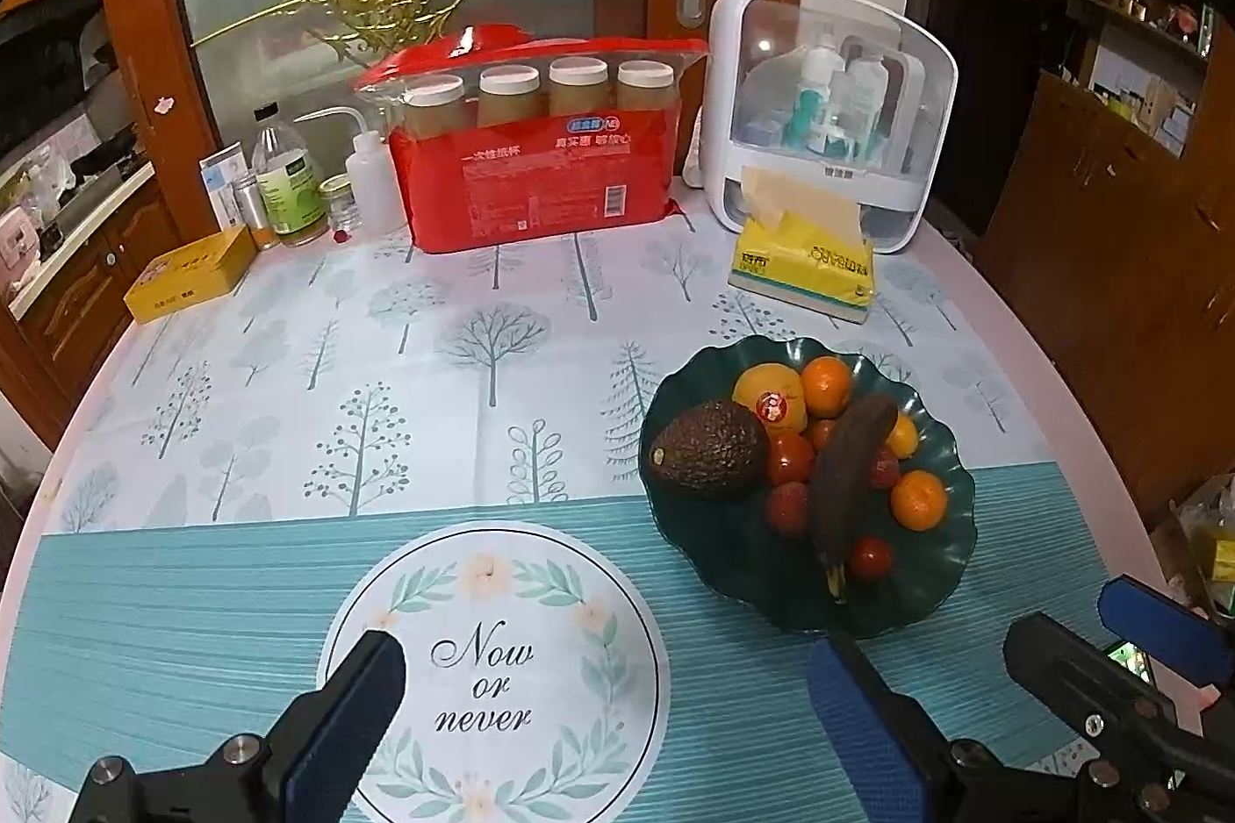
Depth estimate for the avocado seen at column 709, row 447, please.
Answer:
Depth: 11.6 in.
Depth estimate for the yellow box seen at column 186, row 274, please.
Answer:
Depth: 18.5 in.
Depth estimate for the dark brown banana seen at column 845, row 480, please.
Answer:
Depth: 11.0 in.
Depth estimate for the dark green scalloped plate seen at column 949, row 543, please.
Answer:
Depth: 11.7 in.
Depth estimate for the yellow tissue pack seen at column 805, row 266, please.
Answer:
Depth: 16.7 in.
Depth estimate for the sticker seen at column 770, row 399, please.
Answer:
Depth: 12.9 in.
